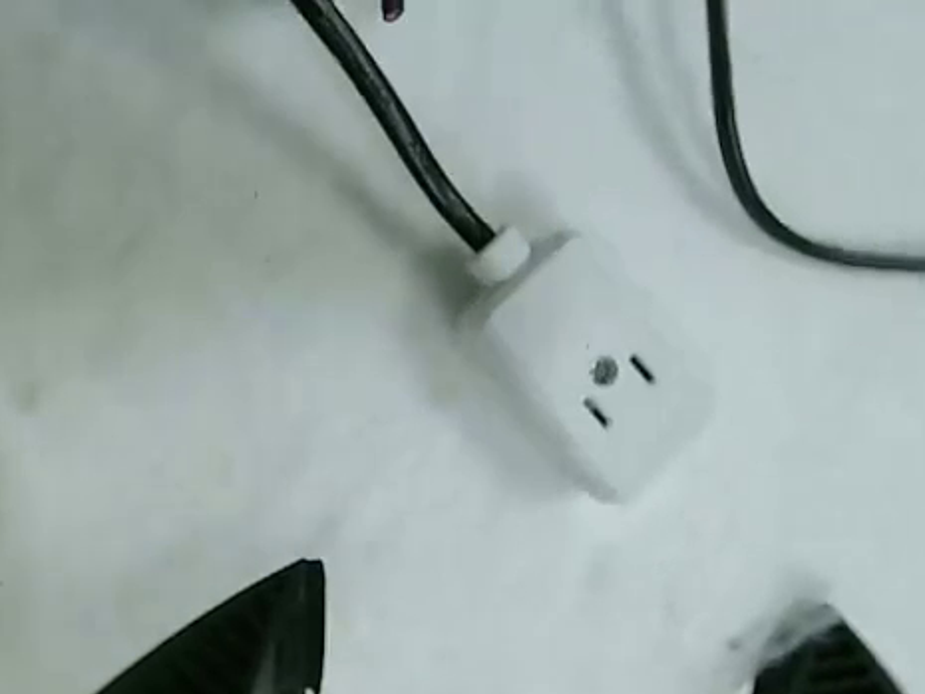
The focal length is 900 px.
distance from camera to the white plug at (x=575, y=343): 170 millimetres
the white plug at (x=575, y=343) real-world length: 54 millimetres
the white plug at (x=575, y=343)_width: 31 millimetres
